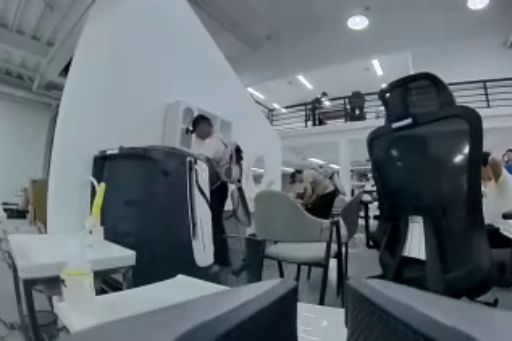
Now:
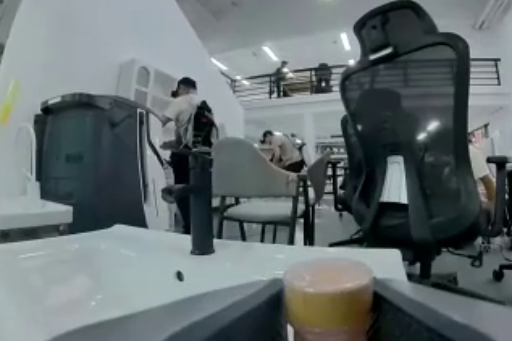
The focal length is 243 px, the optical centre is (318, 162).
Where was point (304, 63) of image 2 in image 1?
[338, 91]
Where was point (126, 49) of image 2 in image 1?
[170, 91]
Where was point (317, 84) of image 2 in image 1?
[351, 112]
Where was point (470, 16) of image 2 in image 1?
[501, 35]
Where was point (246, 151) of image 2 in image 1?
[283, 202]
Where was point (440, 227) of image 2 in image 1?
[453, 281]
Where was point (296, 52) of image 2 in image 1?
[330, 79]
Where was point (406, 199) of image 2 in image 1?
[424, 255]
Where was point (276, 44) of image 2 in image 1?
[311, 73]
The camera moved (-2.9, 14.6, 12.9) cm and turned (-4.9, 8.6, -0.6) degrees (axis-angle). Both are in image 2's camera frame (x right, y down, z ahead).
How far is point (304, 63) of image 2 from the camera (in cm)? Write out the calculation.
Same point in image 1: (338, 91)
Lens distortion: small
Without the rotation = (338, 91) rotated by (4.9, -8.6, 0.6) degrees = (302, 68)
Parallax in y = 68 − 63 = 5 px, too small to triangulate
Depth by eye ≈ 659.1 cm
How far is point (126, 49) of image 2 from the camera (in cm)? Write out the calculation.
Same point in image 1: (170, 91)
Lens distortion: too large to triangulate
Depth by eye ≈ 211.3 cm
